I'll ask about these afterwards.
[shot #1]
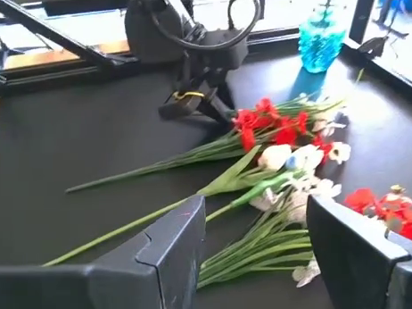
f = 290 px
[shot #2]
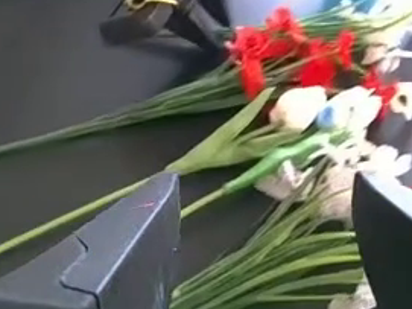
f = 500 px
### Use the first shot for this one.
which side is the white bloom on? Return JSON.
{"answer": "right"}

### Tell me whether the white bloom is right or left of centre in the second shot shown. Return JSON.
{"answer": "right"}

